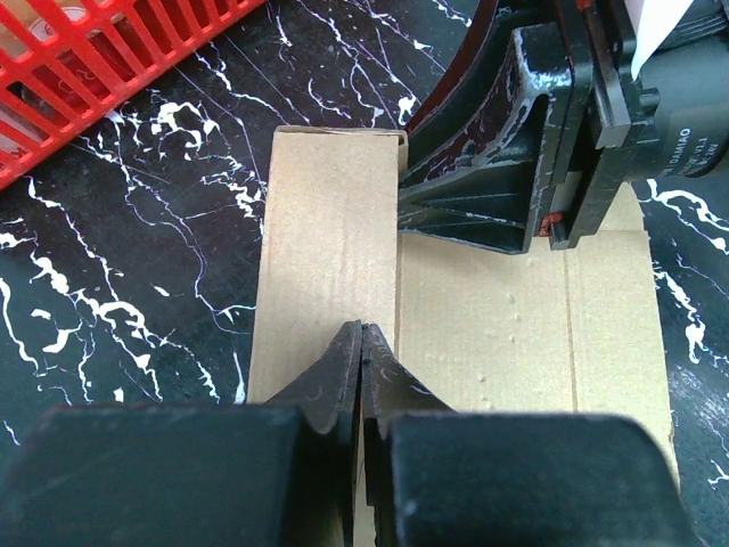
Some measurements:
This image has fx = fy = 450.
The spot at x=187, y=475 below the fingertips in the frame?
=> Yes
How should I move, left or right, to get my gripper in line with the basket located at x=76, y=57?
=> Left!
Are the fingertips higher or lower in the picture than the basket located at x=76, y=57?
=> Lower
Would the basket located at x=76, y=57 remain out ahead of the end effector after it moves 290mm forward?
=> no
